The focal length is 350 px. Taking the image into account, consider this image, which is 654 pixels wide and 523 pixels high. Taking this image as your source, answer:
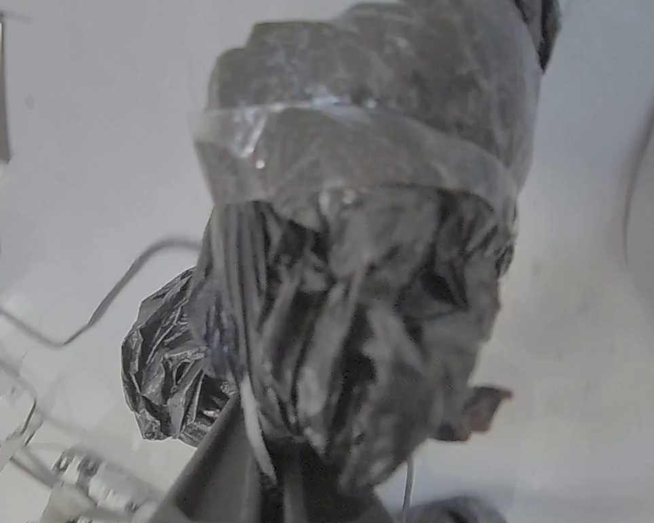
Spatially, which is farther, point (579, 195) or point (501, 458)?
point (501, 458)

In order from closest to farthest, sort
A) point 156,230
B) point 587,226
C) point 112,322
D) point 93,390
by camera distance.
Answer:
point 587,226 → point 156,230 → point 112,322 → point 93,390

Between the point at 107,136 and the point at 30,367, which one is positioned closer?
the point at 107,136

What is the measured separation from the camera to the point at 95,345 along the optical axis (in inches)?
13.09

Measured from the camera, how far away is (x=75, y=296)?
278 millimetres

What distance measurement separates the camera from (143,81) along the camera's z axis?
14.2cm

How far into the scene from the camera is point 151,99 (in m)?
0.147

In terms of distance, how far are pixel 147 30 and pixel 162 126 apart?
49 millimetres

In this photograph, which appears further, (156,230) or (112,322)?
(112,322)

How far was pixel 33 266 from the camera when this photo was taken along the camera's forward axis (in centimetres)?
26.7

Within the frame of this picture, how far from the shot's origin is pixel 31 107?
15.7 cm

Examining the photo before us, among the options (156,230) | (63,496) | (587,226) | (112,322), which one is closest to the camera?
(587,226)

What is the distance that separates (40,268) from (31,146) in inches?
5.62

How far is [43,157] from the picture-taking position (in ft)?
0.594

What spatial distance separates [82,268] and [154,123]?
0.545 feet

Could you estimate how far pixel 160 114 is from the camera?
0.152 m

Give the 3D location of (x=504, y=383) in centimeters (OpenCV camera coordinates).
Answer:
(13.3, 9.3, 24.9)

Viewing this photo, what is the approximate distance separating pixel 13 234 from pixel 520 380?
44.1 centimetres

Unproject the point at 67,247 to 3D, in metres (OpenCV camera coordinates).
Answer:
(-0.208, -0.005, 0.235)

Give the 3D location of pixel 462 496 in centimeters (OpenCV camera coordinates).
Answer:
(18.2, 30.6, 41.1)

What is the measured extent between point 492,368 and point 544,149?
15.8cm

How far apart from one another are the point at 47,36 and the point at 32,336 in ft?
1.396

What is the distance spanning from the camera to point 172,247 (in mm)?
210
